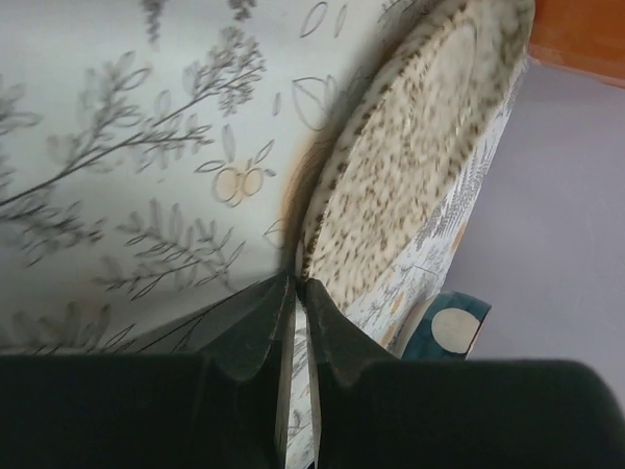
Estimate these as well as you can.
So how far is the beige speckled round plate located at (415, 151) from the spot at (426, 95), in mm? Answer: 26
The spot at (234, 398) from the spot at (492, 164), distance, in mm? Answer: 509
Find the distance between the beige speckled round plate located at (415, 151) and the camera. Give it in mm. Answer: 194
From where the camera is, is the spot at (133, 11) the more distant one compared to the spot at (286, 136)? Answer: no
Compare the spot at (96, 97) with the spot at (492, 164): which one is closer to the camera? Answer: spot at (96, 97)
